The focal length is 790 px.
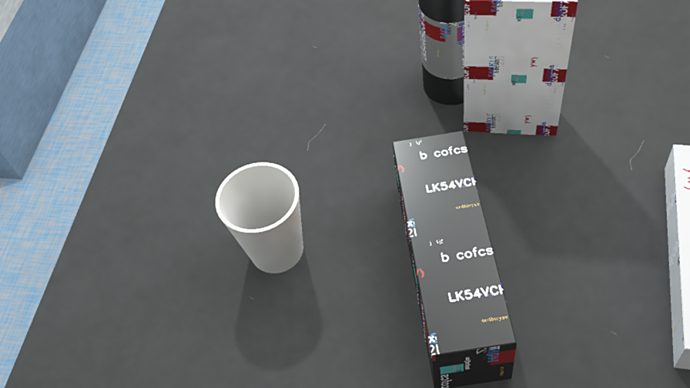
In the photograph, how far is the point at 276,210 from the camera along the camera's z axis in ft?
2.402

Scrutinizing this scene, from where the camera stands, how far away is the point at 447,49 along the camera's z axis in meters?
0.750

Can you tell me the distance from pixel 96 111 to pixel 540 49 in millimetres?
1362

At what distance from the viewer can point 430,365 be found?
65.4 centimetres

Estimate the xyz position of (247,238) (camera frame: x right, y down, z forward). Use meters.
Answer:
(-0.082, 0.037, 0.661)

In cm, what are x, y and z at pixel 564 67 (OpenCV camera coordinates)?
(19.5, -11.2, 69.8)

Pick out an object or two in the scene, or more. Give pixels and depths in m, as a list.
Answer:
- cup (260,208): 0.727 m
- box (516,64): 0.704 m

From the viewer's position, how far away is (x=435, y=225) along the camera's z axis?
2.137ft

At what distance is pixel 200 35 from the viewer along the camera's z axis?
3.023 feet

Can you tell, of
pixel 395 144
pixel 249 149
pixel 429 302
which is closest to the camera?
pixel 429 302

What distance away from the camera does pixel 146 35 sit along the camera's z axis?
1.950 metres

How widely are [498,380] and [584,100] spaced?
315mm

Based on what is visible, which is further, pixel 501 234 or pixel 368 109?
pixel 368 109

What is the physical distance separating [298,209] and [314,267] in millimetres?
78

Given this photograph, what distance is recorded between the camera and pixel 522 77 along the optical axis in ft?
2.351

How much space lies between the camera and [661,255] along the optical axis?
0.691 meters

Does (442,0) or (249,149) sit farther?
(249,149)

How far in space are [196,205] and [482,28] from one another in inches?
12.76
